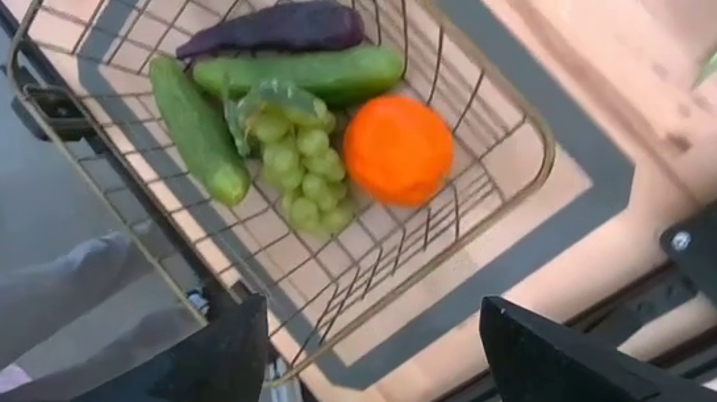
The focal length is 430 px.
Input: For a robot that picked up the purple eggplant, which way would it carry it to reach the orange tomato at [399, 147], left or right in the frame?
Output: right
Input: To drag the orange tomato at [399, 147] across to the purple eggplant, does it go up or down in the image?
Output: up
